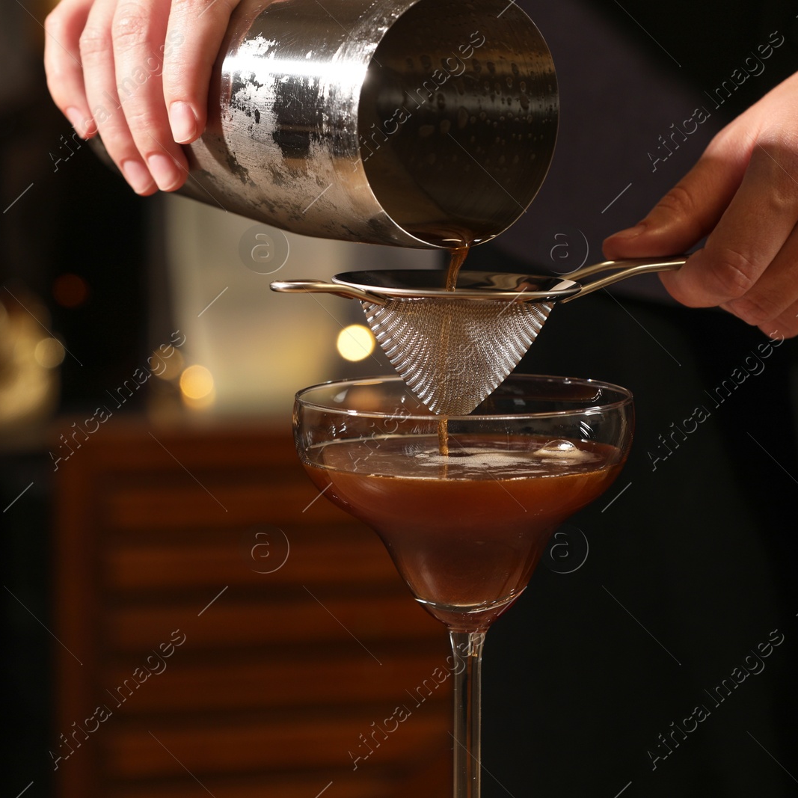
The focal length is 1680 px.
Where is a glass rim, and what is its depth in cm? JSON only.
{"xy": [473, 415], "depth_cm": 54.6}
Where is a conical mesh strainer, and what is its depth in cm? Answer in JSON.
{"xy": [473, 322], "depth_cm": 56.0}
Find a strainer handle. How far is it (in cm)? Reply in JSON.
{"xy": [672, 265], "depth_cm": 57.9}
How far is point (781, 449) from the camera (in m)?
0.74
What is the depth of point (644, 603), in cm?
78.0
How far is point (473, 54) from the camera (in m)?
0.54
